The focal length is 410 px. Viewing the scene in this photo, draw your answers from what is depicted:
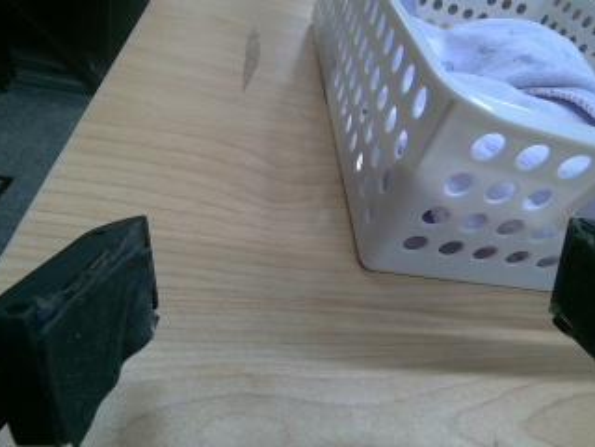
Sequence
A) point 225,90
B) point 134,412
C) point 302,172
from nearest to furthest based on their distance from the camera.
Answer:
point 134,412
point 302,172
point 225,90

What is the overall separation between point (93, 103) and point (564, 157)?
194mm

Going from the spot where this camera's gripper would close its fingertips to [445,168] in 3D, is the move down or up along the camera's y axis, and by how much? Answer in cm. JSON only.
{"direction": "up", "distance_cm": 2.4}

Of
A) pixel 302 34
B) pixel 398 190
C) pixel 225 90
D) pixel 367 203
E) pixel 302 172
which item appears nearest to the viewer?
pixel 398 190

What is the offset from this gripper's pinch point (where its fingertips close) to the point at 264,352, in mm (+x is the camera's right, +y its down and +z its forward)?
(-24, 34, 16)

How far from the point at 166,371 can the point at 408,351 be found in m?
0.081

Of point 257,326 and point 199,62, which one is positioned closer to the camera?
point 257,326

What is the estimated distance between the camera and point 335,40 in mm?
240

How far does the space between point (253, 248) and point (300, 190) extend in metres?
0.043

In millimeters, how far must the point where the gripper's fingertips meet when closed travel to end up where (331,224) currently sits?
64

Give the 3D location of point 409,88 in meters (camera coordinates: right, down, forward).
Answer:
(0.037, -0.044, 0.131)

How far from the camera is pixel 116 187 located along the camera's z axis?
0.530 ft

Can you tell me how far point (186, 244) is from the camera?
0.151 metres

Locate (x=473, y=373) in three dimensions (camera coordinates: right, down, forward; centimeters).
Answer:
(6.3, 5.4, 14.2)

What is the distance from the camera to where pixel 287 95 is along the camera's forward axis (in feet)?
0.805

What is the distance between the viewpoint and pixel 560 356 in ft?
0.512

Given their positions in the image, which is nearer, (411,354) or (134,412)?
(134,412)

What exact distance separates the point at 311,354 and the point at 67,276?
87 millimetres

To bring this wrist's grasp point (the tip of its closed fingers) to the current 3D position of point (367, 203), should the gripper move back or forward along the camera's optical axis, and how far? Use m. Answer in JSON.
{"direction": "forward", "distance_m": 0.047}

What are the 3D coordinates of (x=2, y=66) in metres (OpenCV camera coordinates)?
(-0.796, -0.425, 1.114)

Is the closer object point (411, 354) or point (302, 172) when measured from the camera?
point (411, 354)

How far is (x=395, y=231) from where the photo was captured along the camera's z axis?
144mm

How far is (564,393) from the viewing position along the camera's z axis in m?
0.144

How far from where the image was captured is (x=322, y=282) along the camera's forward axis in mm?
153

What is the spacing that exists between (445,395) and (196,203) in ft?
0.383

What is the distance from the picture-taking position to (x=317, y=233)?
0.561 ft

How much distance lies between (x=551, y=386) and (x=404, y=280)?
0.066 m
